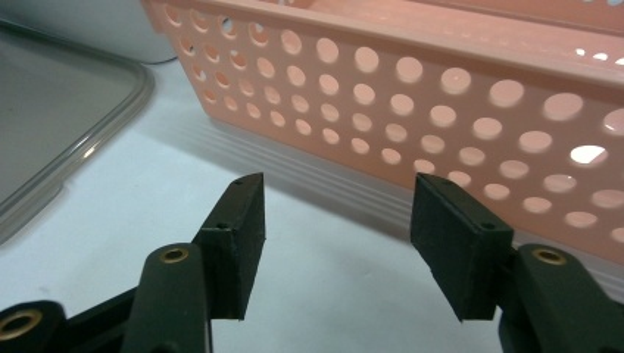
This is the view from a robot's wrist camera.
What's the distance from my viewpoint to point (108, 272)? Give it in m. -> Depth: 0.142 meters.
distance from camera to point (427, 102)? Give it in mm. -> I'd say 111 millimeters.
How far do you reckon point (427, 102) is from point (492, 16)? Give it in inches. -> Around 7.6 inches.
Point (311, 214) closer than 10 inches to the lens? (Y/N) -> Y
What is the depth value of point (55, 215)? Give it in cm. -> The camera is 16.2 centimeters from point (55, 215).
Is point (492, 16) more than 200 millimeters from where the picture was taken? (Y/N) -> Y
